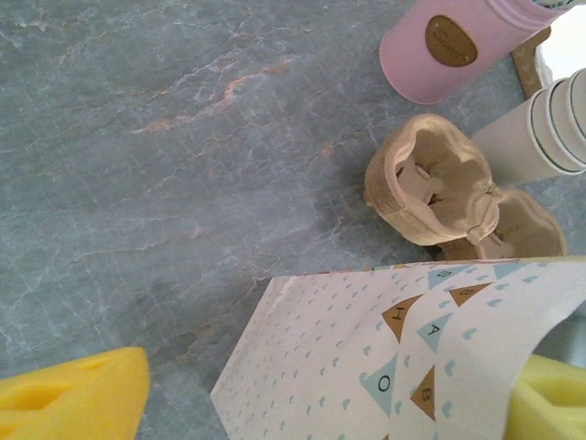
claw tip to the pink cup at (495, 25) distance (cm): 35
